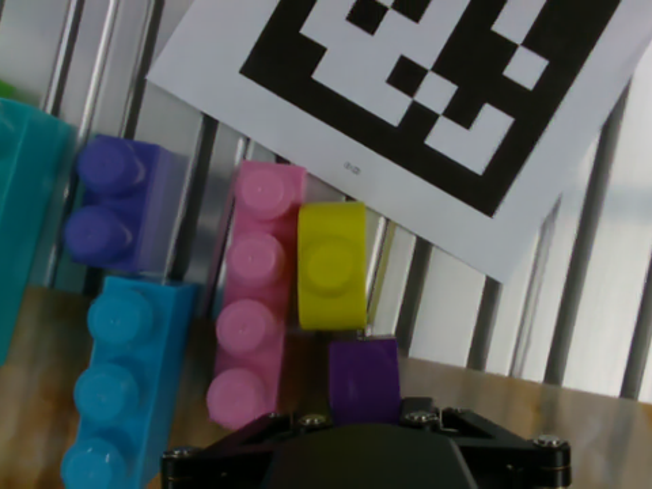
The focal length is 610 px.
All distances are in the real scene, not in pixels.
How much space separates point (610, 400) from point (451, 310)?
3.67 inches

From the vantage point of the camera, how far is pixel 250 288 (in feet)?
0.94

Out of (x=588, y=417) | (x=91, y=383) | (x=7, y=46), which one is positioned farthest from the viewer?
(x=7, y=46)

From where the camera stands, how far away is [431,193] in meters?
0.31

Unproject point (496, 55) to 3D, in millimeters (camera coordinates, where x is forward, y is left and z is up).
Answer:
(310, -87, 97)

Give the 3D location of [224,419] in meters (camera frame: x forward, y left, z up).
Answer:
(0.276, 0.045, -0.078)

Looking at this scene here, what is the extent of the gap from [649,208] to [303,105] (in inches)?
7.30

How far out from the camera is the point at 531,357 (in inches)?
12.12

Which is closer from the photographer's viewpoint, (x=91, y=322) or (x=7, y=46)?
(x=91, y=322)

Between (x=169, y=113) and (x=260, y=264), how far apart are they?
0.10 meters

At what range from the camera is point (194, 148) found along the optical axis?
1.048 feet

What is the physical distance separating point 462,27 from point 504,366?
17.4 cm

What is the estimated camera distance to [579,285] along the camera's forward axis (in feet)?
1.01

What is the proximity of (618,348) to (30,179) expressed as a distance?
300 mm

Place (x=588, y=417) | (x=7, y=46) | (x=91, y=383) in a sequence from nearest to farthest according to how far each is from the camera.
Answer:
(x=91, y=383) < (x=588, y=417) < (x=7, y=46)

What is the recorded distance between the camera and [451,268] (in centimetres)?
31.1

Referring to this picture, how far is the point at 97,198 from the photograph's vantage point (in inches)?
11.55

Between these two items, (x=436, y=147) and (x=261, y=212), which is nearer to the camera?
(x=261, y=212)

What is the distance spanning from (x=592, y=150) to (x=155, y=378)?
24.0 cm

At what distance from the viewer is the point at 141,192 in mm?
298

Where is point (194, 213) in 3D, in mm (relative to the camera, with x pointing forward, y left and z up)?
(321, 67, 16)

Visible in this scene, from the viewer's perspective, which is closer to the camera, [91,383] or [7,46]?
[91,383]

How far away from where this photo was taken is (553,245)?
30.9 cm
